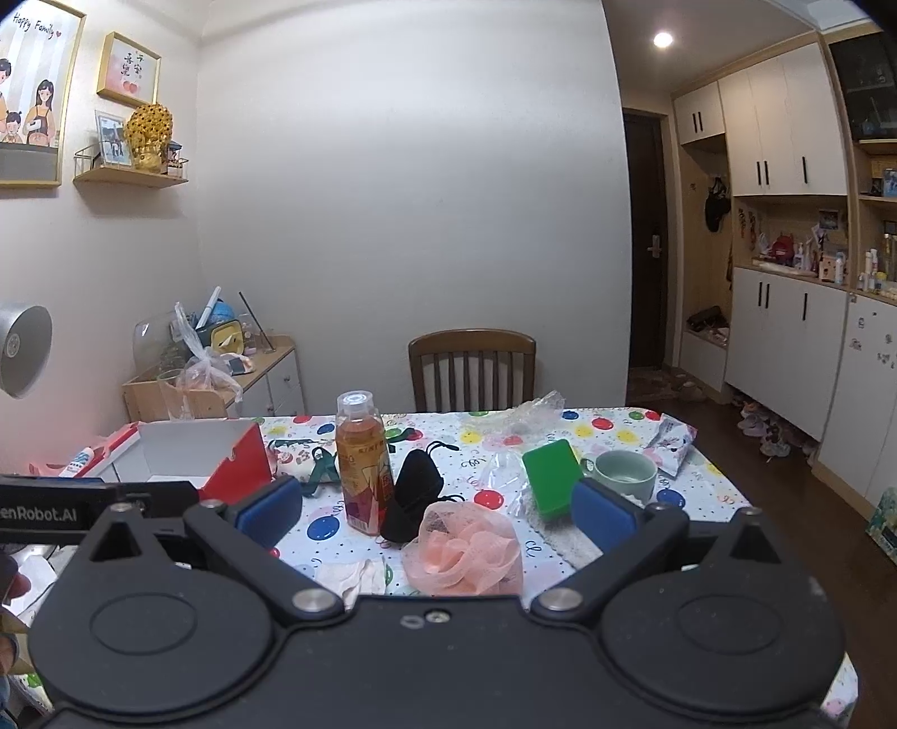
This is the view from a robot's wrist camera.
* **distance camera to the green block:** 51.3 cm
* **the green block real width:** 6.5 cm
